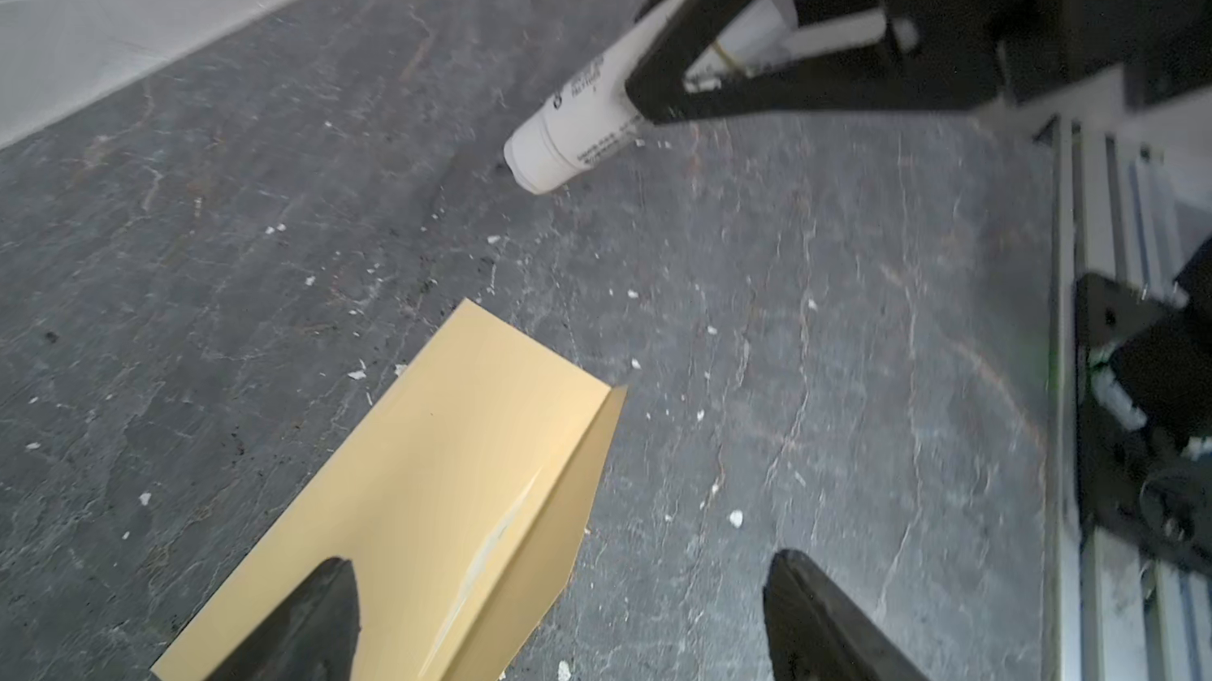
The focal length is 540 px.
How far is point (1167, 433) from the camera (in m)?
0.324
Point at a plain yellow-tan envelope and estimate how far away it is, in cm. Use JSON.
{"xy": [452, 493], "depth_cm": 28.3}
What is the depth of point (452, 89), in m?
0.485
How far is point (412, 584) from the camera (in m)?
0.257
